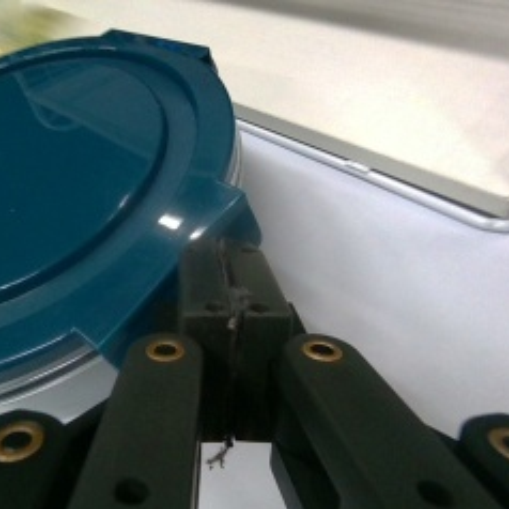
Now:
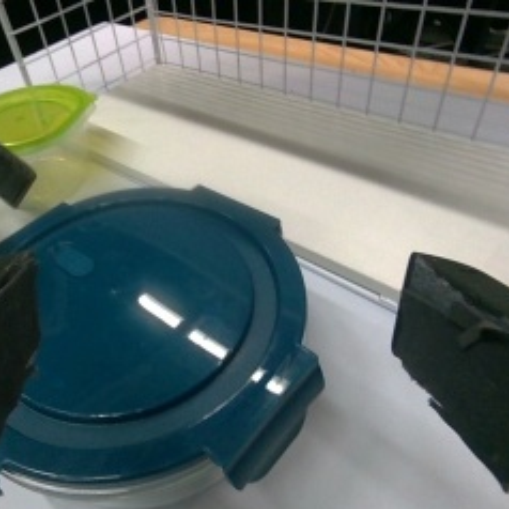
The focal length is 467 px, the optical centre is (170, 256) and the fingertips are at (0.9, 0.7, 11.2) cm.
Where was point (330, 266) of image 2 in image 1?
[289, 129]
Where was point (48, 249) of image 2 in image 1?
out of view
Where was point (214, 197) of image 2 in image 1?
[129, 38]
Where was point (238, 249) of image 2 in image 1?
[152, 87]
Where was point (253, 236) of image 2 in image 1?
[173, 71]
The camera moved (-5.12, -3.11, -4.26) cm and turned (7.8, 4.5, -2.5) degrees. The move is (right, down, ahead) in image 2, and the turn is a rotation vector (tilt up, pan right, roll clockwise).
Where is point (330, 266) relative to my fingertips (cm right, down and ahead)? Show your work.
Match in image 1: (289, 129)
Lens distortion: small
Without the rotation = (289, 129) rotated by (-7.8, -4.5, 2.5) degrees = (252, 201)
Disparity in x = 252 - 330 = -78 px
Pixels from centre = 252 - 170 = 82 px
Depth = (focal length * move right - pixels from centre * move ahead) / disparity = (467 * (-5.12) - 82 * (-4.26)) / (-78) = (-2391.04 - (-349.32)) / (-78) = -2041.72 / (-78) = 26.2 cm
Right of the camera = (x - centre x) * depth / focal length = (330 - 170) * 26.2 / 467 = 9.0 cm
Down from the camera = (y - centre y) * depth / focal length = (266 - 256) * 26.2 / 467 = 0.6 cm
From the fingertips = (right, down, depth) - fingertips = (9.0, 0.6, 26.2) - (0.9, 0.7, 11.2) = (8.1, -0.1, 15.0) cm
Between the fingers? no
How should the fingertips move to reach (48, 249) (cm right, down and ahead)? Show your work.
Match in image 1: out of view, so can't triangulate
Estimated depth ≈ 21.4 cm
Right of the camera = (x - centre x) * depth / focal length = (48 - 170) * 21.4 / 467 = -5.6 cm
Down from the camera = (y - centre y) * depth / focal length = (249 - 256) * 21.4 / 467 = -0.3 cm
From the fingertips = (right, down, depth) - fingertips = (-5.6, -0.3, 21.4) - (0.9, 0.7, 11.2) = (-6.5, -1.0, 10.2) cm
Between the fingers? no
